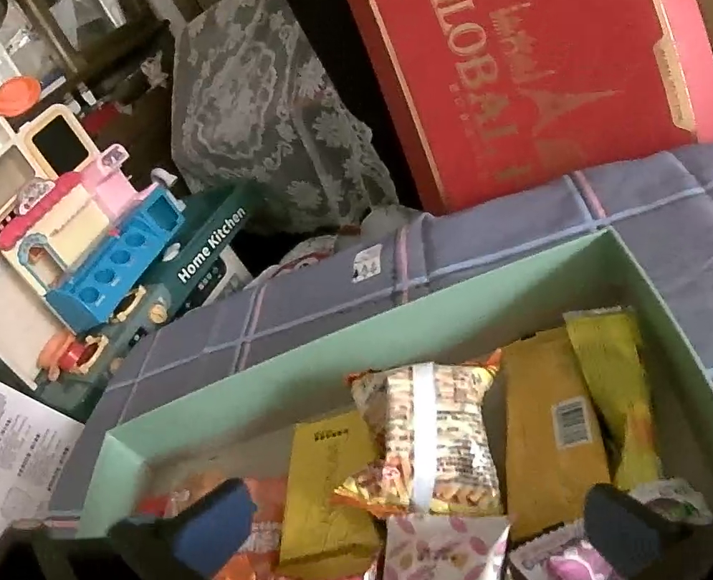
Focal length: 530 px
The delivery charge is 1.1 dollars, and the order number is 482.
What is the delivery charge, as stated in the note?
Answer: 1.1 dollars
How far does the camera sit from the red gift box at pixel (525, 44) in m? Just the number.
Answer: 0.461
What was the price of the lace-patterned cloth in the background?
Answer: The price of the cloth cannot be determined from the photograph.
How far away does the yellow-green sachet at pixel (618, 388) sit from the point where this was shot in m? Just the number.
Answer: 0.225
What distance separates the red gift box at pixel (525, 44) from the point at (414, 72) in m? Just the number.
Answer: 0.117
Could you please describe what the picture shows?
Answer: The picture shows an open pale green box holding several packaged items on a plaid cloth, with a red box, a lace-patterned cloth and a colourful toy-like structure in the background.
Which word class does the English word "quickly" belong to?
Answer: The word "quickly" is an adverb.
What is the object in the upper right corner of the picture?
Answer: It is a red box with gold-coloured lettering and designs.
